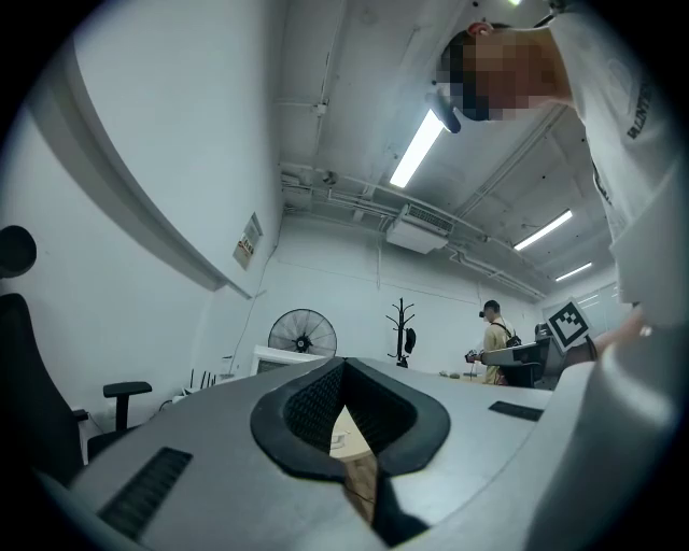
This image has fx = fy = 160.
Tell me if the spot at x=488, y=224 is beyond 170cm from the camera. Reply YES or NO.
YES
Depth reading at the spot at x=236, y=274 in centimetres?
152cm
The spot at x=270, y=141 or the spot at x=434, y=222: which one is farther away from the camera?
the spot at x=434, y=222
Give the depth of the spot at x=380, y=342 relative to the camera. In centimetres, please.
232cm
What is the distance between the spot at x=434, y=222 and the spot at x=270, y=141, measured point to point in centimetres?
251cm
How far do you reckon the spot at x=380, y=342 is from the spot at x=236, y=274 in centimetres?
213cm
